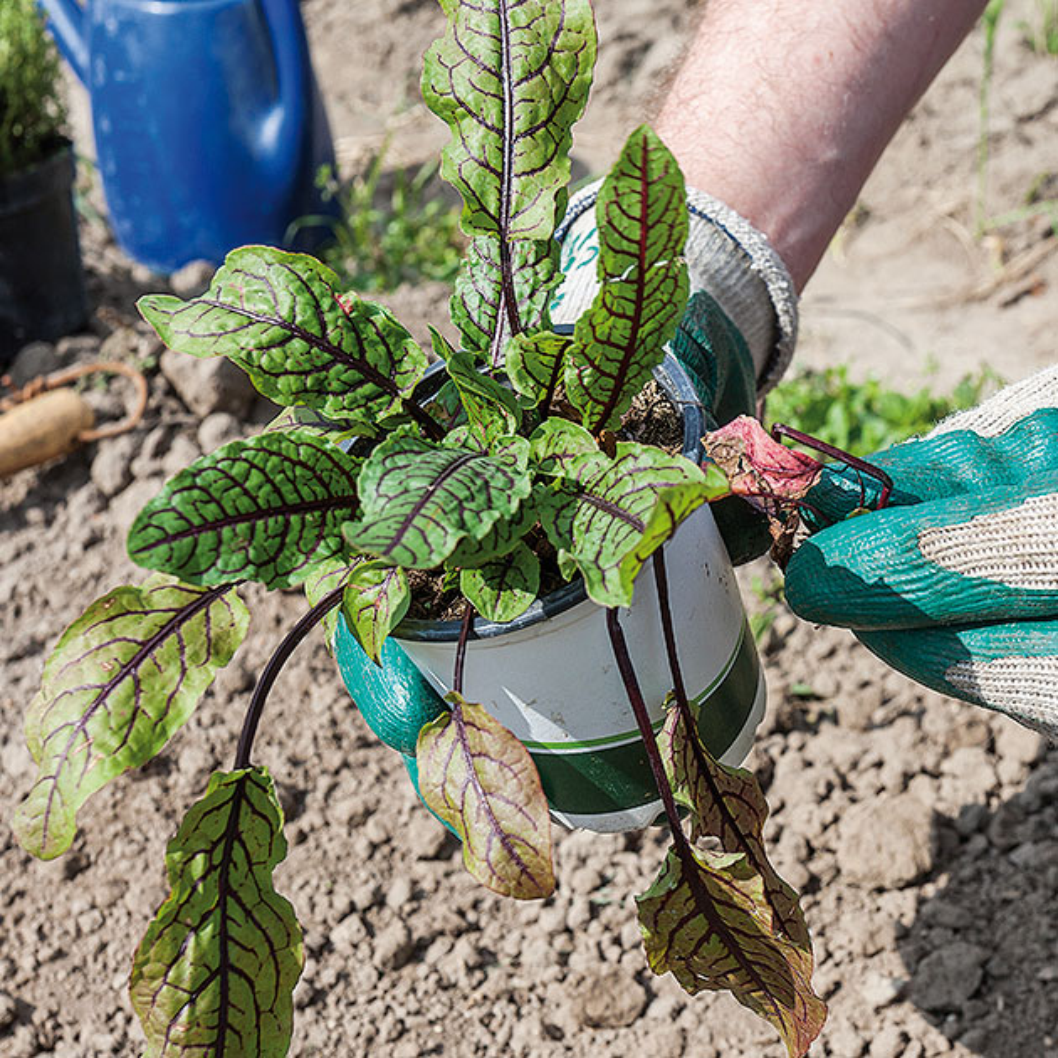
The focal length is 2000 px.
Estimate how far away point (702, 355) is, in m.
0.736
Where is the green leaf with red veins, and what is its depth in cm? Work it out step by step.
Location: (632, 281)
Opposite edges: (602, 429), (659, 140)
Size in the image = sqrt((659 - 602)**2 + (429 - 140)**2) = 295 px
True size ~ 8.7 cm
Distance from the camera = focal length * true size / size in the image = 2000 * 8.7 / 295 = 59.0 cm
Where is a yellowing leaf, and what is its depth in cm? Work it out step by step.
Location: (728, 815)
Opposite edges: (667, 717), (810, 956)
Size in the image = sqrt((810 - 667)**2 + (956 - 717)**2) = 279 px
True size ~ 8.9 cm
Distance from the camera = focal length * true size / size in the image = 2000 * 8.9 / 279 = 63.8 cm
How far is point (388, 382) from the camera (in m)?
0.630
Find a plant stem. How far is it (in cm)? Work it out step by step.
Location: (644, 728)
Opposite edges: (610, 607), (691, 858)
Size in the image = sqrt((691 - 610)**2 + (858 - 607)**2) = 264 px
True size ~ 8.1 cm
Distance from the camera = focal length * true size / size in the image = 2000 * 8.1 / 264 = 61.4 cm
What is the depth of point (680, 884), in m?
0.636
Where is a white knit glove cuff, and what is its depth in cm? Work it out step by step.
Location: (711, 272)
Opposite edges: (558, 229), (796, 308)
Size in the image = sqrt((796 - 558)**2 + (308 - 229)**2) = 251 px
True size ~ 9.9 cm
Distance from the camera = focal length * true size / size in the image = 2000 * 9.9 / 251 = 78.9 cm
